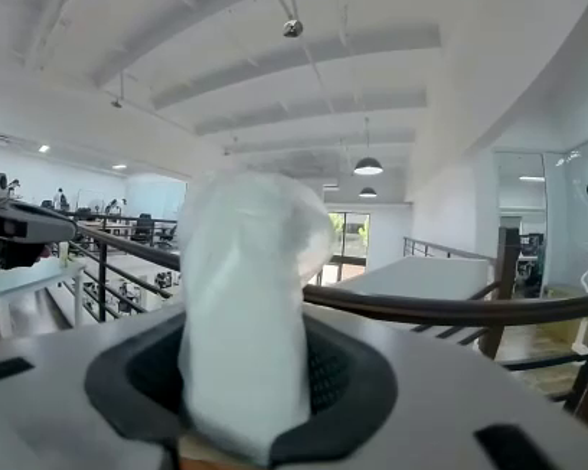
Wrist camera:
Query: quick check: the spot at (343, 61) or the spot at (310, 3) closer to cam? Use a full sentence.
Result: Measured from the camera, the closer of the spot at (343, 61) and the spot at (310, 3) is the spot at (310, 3).
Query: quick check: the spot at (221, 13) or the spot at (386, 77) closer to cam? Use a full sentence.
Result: Measured from the camera, the closer of the spot at (221, 13) and the spot at (386, 77) is the spot at (221, 13).
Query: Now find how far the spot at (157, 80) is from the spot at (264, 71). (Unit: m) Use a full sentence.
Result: Measured point to point, the spot at (264, 71) and the spot at (157, 80) are 2.10 meters apart.
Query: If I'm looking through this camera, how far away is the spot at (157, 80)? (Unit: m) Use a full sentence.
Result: The z-distance from the camera to the spot at (157, 80) is 2.83 meters.
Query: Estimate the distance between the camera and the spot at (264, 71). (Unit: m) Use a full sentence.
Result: The distance between the lens and the spot at (264, 71) is 2.80 meters.
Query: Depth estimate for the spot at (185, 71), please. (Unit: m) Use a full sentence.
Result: The spot at (185, 71) has a depth from the camera of 2.72 meters.
